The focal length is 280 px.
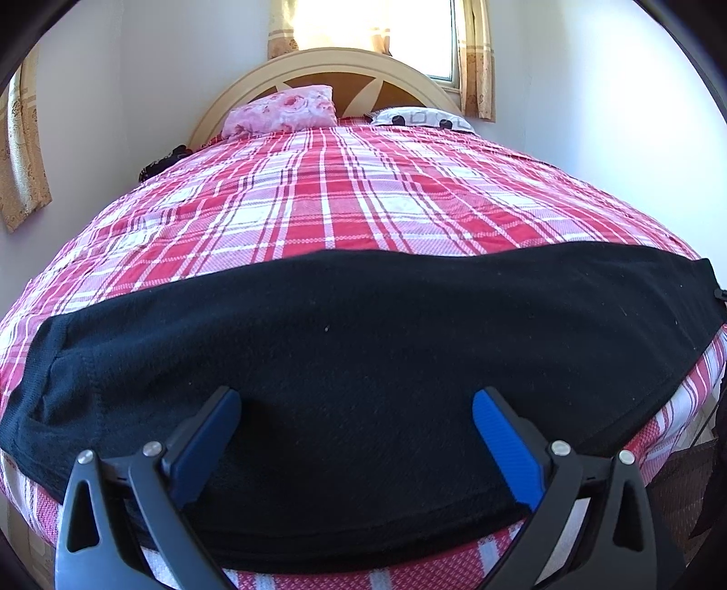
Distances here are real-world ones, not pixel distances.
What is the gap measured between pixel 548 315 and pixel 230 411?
0.166m

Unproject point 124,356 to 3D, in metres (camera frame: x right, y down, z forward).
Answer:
(-0.119, 0.024, 0.105)

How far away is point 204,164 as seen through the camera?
25.21 inches

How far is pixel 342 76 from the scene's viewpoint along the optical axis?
1.253m

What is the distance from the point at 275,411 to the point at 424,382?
60 millimetres

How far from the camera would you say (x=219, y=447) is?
79 millimetres

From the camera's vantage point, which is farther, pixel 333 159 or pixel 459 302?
pixel 333 159

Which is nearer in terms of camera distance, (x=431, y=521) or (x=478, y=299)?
(x=431, y=521)

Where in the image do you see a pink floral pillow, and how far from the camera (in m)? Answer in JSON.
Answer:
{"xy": [282, 111], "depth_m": 0.997}

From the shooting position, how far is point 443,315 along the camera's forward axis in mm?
128

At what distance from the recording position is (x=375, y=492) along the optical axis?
80 mm

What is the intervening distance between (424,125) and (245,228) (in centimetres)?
139.1

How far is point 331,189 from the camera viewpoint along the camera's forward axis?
33.3cm

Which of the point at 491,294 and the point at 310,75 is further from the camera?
the point at 310,75

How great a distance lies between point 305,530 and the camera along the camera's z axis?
0.071 metres

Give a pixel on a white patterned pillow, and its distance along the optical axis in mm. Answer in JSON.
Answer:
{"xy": [423, 118], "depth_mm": 1196}

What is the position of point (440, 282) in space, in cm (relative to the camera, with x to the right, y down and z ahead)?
(4.6, -1.4, 14.2)

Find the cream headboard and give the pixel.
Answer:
(327,68)

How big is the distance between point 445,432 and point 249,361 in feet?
0.277

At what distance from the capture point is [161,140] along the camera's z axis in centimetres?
127.4
